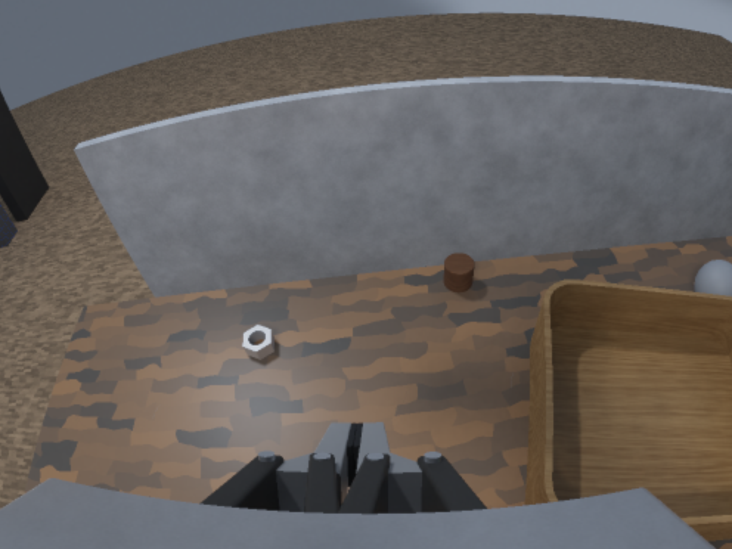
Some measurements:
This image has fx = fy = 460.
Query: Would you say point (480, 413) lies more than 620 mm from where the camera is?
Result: No.
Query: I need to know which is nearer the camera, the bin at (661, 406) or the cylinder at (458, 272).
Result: bin
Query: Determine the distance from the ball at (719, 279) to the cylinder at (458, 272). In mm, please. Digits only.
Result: 323
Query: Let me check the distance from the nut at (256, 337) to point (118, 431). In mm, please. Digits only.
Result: 196
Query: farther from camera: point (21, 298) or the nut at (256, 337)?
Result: point (21, 298)
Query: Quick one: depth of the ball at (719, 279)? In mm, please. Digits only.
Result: 426
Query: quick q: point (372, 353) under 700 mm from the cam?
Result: Yes.
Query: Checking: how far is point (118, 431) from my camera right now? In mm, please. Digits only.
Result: 438
